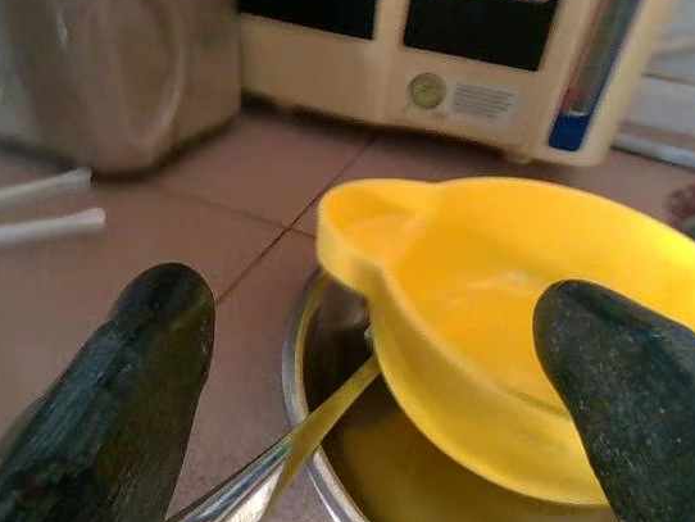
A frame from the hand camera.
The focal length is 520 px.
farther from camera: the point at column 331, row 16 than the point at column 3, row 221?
yes
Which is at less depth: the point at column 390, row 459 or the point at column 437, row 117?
the point at column 390, row 459
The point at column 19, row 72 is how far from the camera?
236 millimetres
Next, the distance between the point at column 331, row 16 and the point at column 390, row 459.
230 millimetres
